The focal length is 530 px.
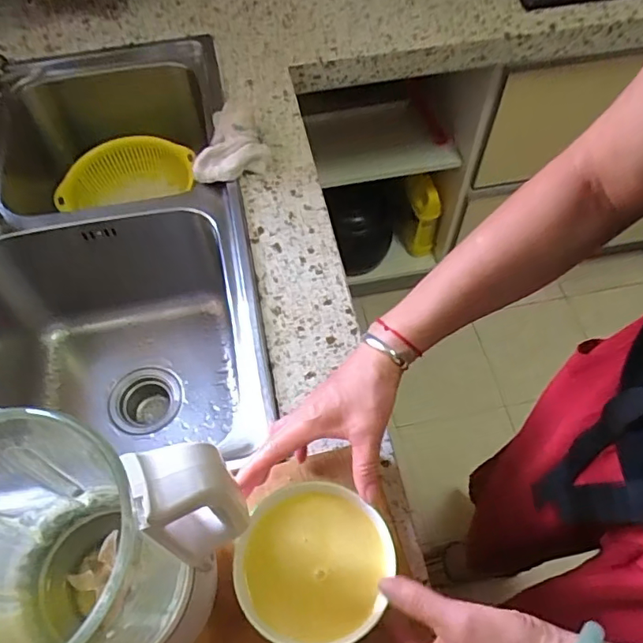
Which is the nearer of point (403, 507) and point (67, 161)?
point (403, 507)

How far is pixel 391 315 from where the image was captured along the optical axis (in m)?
0.44

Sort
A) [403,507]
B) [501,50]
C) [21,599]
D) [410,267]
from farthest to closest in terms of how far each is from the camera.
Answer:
[410,267] → [501,50] → [403,507] → [21,599]

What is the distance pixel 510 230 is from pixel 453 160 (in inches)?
33.91

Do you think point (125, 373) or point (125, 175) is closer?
point (125, 373)

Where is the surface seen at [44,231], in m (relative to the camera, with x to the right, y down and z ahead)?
(-0.369, -0.118, 0.714)

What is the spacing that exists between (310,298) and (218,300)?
269 millimetres

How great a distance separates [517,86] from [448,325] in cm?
78.0

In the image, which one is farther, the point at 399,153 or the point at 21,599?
the point at 399,153

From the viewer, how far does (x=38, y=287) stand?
30.28 inches

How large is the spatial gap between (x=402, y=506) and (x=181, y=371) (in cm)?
44.2

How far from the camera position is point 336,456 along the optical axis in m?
0.50

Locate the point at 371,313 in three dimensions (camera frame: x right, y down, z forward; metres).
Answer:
(0.150, -0.020, 1.602)

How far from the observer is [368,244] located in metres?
1.39

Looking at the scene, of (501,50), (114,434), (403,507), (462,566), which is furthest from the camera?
(462,566)

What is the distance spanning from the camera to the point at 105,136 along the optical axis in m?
0.96

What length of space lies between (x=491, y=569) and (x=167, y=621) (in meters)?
0.96

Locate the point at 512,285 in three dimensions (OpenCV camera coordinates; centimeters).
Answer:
(15.3, -2.7, 42.7)

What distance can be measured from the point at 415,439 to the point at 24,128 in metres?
1.09

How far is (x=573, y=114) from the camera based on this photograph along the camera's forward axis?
3.608 ft

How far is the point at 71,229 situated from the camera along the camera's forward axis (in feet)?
2.38

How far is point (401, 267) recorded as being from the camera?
145.3 cm

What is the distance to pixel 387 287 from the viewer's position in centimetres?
153.7
